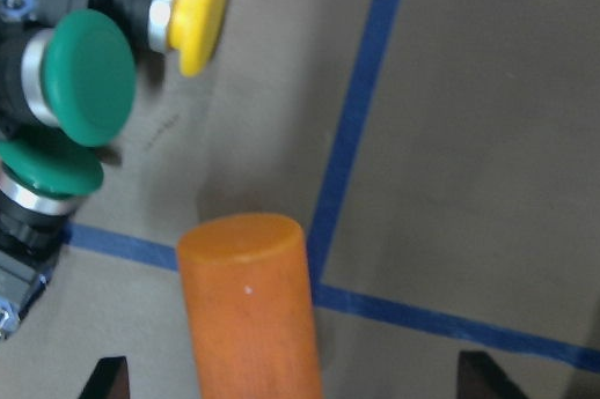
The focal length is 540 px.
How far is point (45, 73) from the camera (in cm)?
14.7
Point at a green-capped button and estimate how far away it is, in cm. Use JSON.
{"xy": [87, 65], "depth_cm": 15.3}
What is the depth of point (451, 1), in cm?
19.6
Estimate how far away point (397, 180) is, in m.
0.21
